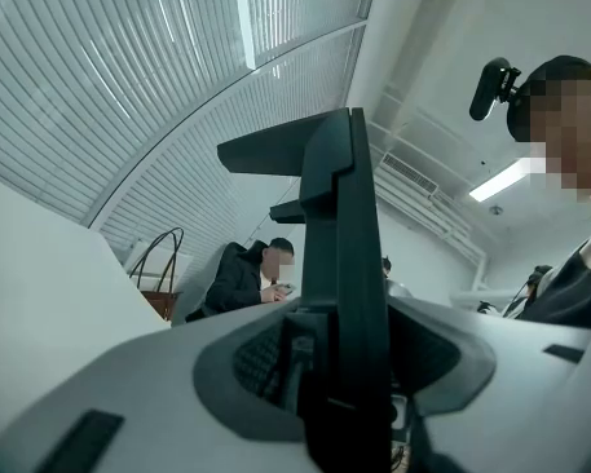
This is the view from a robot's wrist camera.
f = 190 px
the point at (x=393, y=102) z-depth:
190 cm
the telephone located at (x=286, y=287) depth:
112 cm
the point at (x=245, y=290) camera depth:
107 cm
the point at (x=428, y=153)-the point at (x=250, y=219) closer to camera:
the point at (x=250, y=219)
